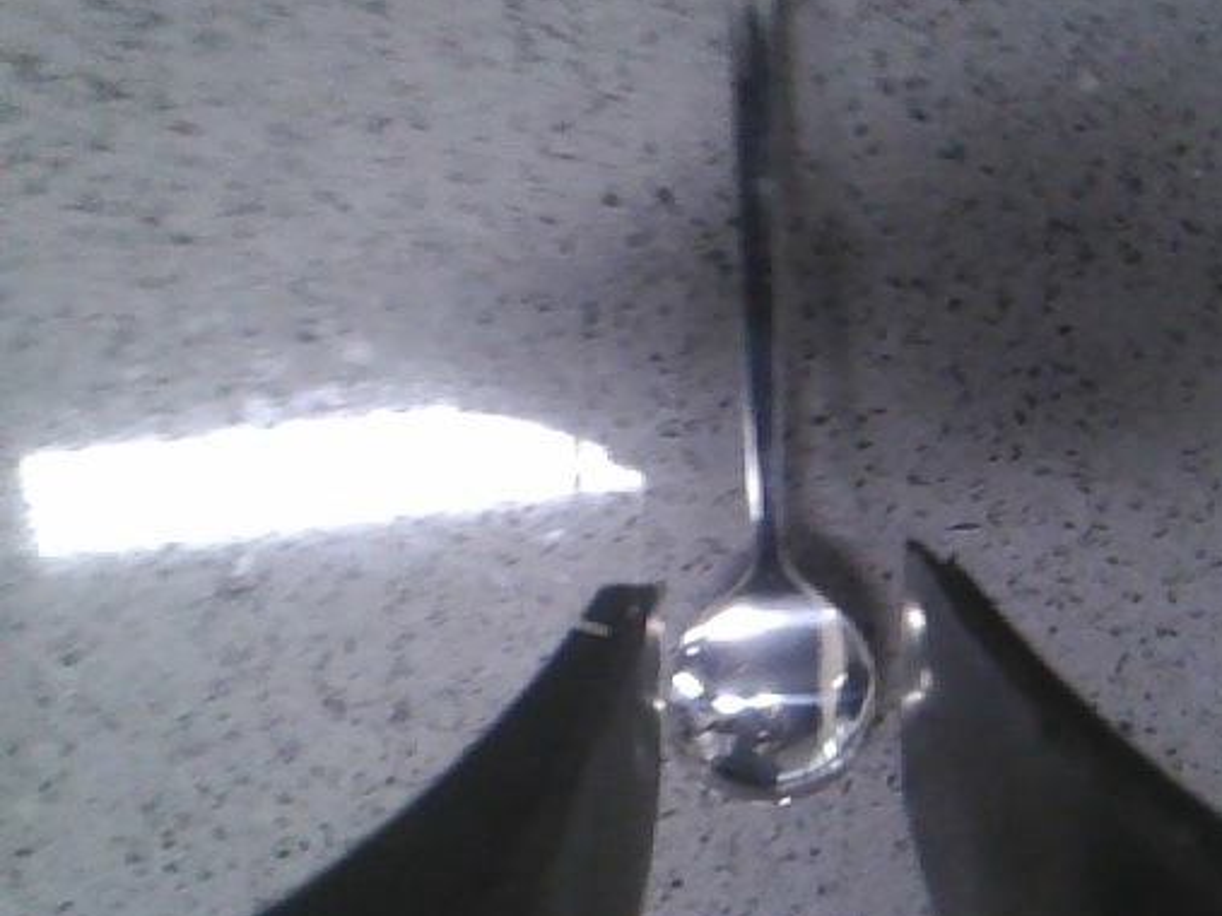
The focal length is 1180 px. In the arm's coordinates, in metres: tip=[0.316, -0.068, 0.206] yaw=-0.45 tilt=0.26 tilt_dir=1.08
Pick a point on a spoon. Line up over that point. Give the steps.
Spoon: at (774, 666)
Going straight down, the gripper lands at: (781, 473)
Gap right in the picture ≈ -0.003 m
Gap up in the picture ≈ -0.036 m
Picture right, in the arm's axes = (cos(yaw), sin(yaw)) = (cos(-0.45), sin(-0.45)) = (0.900, -0.435)
Picture up, in the arm's axes = (-sin(yaw), cos(yaw)) = (0.435, 0.900)
Move = gap right × picture right + gap up × picture up = -0.003 × (0.900, -0.435) + (-0.036) × (0.435, 0.900) = (-0.018, -0.031) m
Goal = tip + move = (0.316, -0.068) + (-0.018, -0.031) = (0.298, -0.099) m
Distance to move = √((-0.018)² + (-0.031)²) = 0.036 m
Already lined up (within 0.02 m)? 0.036 ≥ 0.02, so no
